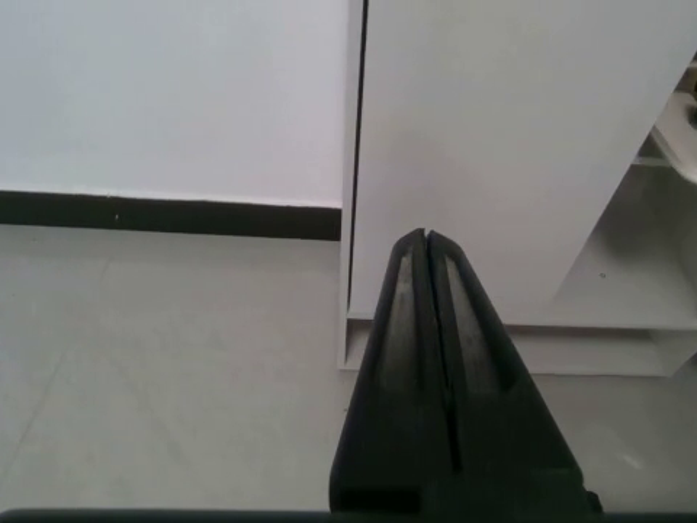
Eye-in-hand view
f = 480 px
Can you tell me which is farther away, pixel (109, 416) or pixel (461, 195)?
Pixel (109, 416)
Estimate how far from the lens pixel (161, 318) is.
75.2 centimeters
What's the depth of pixel (567, 156) in this frame?
41.6 centimeters
If I'm looking through this camera, how far away is pixel (539, 175)?
43.3 centimeters
Please report the distance between the lens and pixel (659, 353).
72.9 centimeters
Say how far pixel (161, 318) is from pixel (659, 353).
81.1 centimeters
Q: distance between pixel (539, 175) and pixel (461, 195)?
7.6 centimeters
